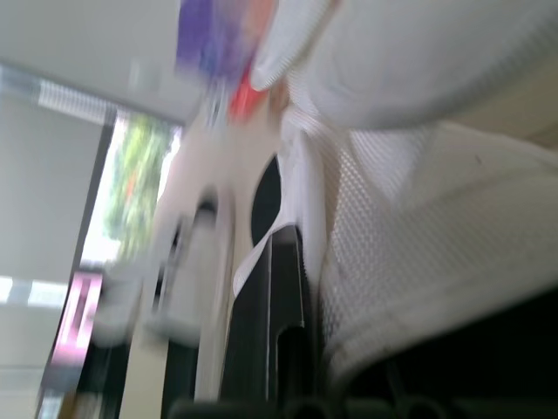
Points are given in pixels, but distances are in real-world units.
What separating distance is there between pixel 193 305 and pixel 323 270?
0.856 ft

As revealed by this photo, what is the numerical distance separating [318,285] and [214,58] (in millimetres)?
341

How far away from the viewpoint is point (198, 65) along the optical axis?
367 millimetres

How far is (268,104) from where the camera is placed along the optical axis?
31.7cm

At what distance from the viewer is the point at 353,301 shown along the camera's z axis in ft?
0.198

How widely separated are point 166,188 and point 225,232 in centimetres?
50.7

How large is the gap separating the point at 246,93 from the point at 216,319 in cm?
22.7

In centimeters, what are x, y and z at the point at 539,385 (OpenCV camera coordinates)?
(5.4, 3.6, 6.9)

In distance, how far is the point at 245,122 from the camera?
0.373 meters

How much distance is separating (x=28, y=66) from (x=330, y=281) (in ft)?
3.415

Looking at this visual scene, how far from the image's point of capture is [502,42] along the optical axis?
10.6cm

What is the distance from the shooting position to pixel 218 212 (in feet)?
1.142

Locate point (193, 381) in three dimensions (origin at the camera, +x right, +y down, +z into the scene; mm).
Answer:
(-70, 143, 287)

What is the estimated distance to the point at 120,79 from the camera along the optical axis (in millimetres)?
846

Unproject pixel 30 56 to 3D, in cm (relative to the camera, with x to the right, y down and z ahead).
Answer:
(-58.0, -36.6, 80.2)

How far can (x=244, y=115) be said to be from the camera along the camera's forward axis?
0.379 metres

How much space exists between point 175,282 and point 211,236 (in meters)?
0.053

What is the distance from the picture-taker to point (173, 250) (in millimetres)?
323
